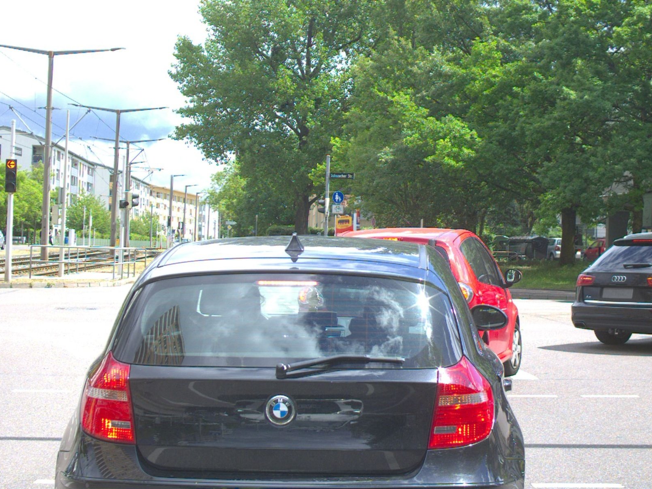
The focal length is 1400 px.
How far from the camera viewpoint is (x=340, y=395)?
14.7ft

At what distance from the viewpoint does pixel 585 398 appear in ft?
39.5

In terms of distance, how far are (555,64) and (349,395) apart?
36055 millimetres

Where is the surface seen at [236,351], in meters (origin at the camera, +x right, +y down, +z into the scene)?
(-0.33, 0.39, 5.18)

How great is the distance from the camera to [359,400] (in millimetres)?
4509

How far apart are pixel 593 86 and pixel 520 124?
742 centimetres

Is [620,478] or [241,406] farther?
[620,478]

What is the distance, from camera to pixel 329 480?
4.49 metres

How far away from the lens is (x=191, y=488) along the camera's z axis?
458 centimetres

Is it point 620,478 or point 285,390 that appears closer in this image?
point 285,390

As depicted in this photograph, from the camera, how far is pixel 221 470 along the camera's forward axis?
4511mm

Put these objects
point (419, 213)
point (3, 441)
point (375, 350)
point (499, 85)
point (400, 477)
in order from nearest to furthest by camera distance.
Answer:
point (400, 477)
point (375, 350)
point (3, 441)
point (499, 85)
point (419, 213)

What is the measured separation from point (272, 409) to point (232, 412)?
131 millimetres

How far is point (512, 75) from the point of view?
1824 inches

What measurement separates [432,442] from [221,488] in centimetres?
71

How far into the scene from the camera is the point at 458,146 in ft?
146

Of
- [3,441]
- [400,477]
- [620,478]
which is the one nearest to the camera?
[400,477]

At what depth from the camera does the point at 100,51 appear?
208 ft

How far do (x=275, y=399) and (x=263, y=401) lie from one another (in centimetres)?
6

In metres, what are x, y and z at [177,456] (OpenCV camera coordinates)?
(-0.48, 0.69, 4.55)

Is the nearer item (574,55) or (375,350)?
(375,350)

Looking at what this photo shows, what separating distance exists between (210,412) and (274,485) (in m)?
0.31

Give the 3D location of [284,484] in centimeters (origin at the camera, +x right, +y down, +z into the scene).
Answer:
(-14, 78, 455)
